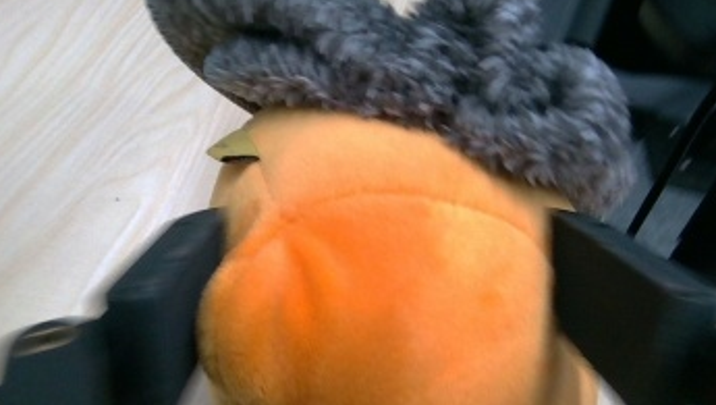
Which is further off, the point at [28, 194] or the orange plush toy at [382, 289]?

The point at [28, 194]

Length of the straight line joining the orange plush toy at [382, 289] and the grey cloth at [403, 59]? Report lengths in cm.

4.7 centimetres

Can you tell how far the point at [181, 285] is from the camera? Report lengths in cm.

7.0 centimetres

What is the Euclidean distance between the point at [492, 9] and the point at [28, 194]? Report lengths in cm.

22.4 centimetres

I want to know how far the grey cloth at [403, 59] is from the camera. Report lengths in cm.

9.3 centimetres

Could you estimate how far the point at [656, 241] is from the camera? Report lengths in cm.

107.7 centimetres

Between the point at [467, 239] and the point at [181, 285], how far is it? Report lengths in cm.

5.4 centimetres

